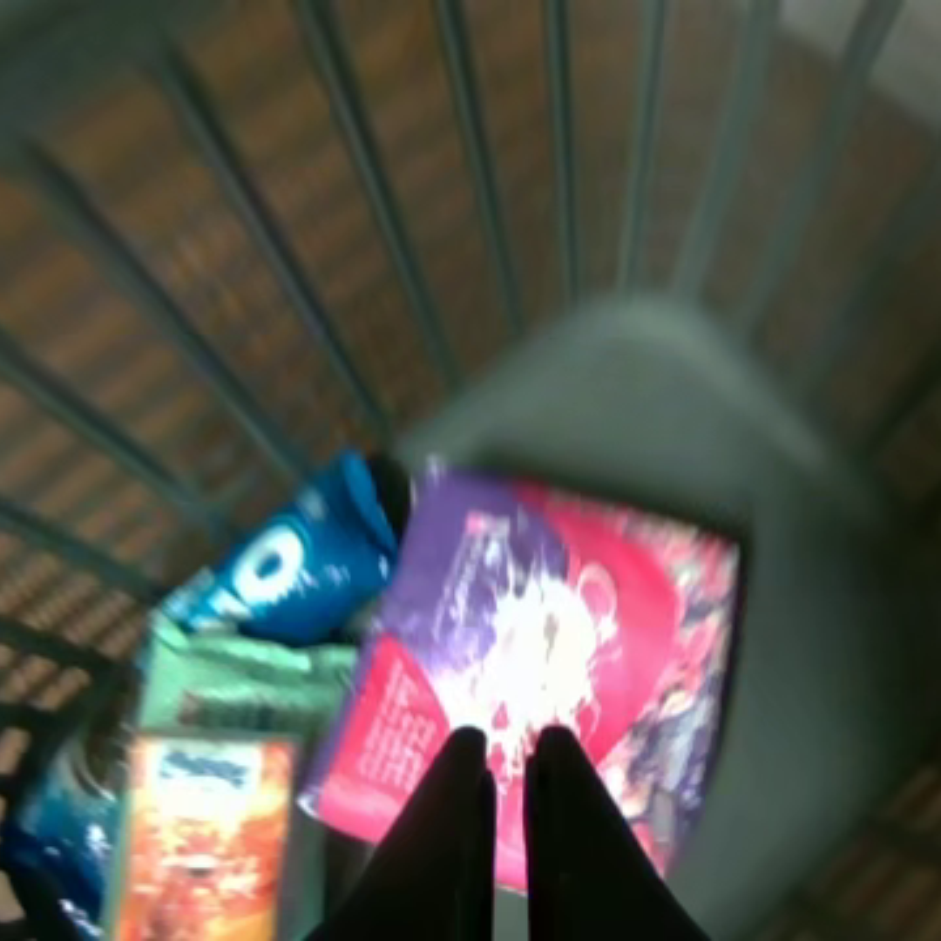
fingertip-to-blue packet near 291,586 lateral offset (cm; count left as positive): 8
fingers to the blue packet near 291,586 forward along the gripper's axis (cm): 20
